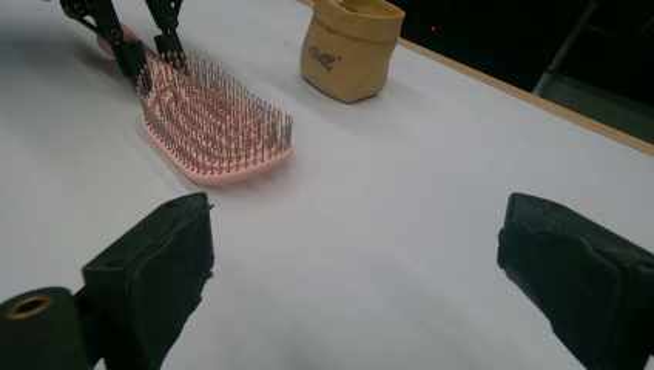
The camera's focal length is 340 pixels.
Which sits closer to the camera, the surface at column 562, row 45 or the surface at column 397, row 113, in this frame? The surface at column 397, row 113
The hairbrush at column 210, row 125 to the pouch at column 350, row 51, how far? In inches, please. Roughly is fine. 5 inches
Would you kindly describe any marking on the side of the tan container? It has dark, script-like lettering on its side.
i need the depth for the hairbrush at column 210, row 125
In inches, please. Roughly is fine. 8 inches
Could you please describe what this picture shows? A robot's dark gripper jaws are over a white table, where another black gripper is at a pink bristled item near a tan, bag-like container.
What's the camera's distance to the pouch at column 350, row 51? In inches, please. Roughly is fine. 11 inches
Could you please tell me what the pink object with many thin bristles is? A hairbrush
